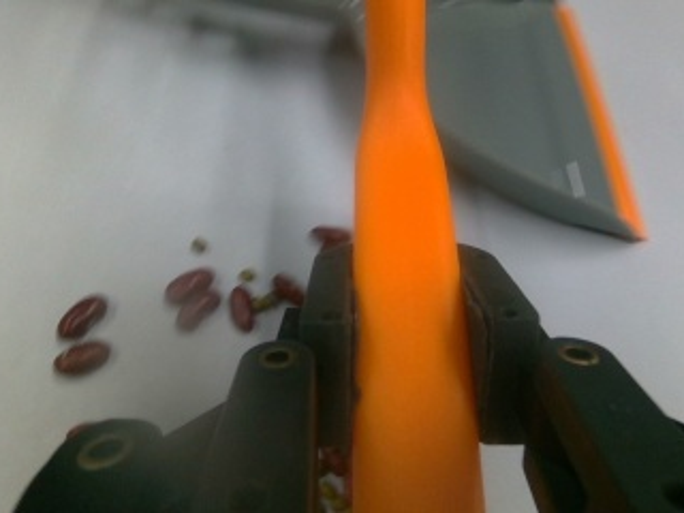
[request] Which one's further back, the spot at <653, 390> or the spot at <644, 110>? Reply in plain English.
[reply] Of the spot at <653, 390> and the spot at <644, 110>, the one with the larger depth is the spot at <644, 110>.
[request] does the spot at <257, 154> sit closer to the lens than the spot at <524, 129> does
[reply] yes
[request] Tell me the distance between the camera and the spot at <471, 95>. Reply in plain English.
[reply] The estimated depth of the spot at <471, 95> from the camera is 239mm.
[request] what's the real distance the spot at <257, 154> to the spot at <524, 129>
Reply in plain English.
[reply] Between the spot at <257, 154> and the spot at <524, 129>, the distance is 134mm.
